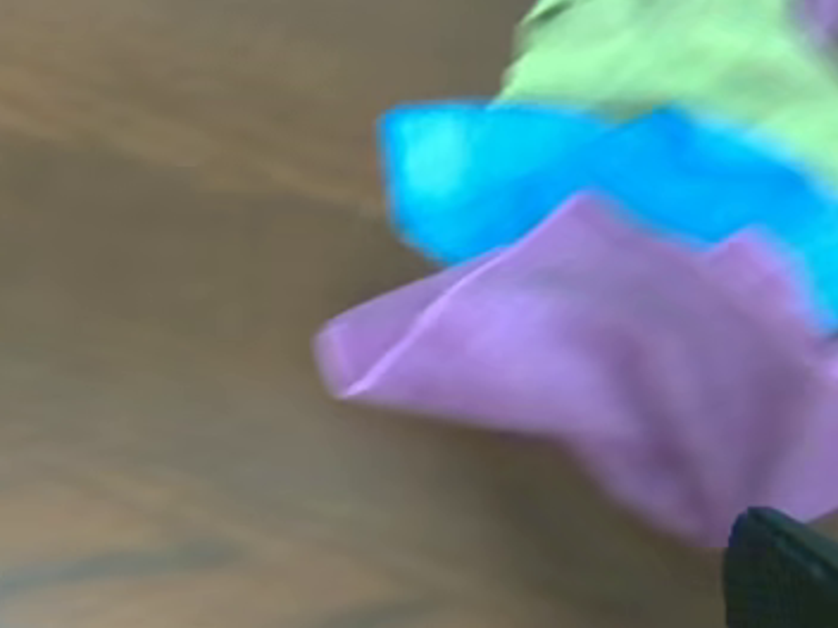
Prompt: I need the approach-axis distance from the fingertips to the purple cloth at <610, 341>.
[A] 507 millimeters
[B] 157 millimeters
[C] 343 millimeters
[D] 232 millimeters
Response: [D] 232 millimeters

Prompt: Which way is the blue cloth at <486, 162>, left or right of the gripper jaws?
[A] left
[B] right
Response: [B] right

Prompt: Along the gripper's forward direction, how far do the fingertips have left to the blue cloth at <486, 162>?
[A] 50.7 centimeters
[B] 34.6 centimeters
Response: [B] 34.6 centimeters

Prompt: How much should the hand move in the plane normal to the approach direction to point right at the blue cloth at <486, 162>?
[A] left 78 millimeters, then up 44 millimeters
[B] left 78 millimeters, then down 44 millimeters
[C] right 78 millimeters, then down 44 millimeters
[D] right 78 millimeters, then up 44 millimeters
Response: [C] right 78 millimeters, then down 44 millimeters

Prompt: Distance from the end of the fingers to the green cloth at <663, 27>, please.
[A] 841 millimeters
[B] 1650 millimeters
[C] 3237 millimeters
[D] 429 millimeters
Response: [D] 429 millimeters

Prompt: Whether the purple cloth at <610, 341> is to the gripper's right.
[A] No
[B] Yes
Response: [B] Yes

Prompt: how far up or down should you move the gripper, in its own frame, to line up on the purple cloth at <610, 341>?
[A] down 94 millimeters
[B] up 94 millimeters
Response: [A] down 94 millimeters

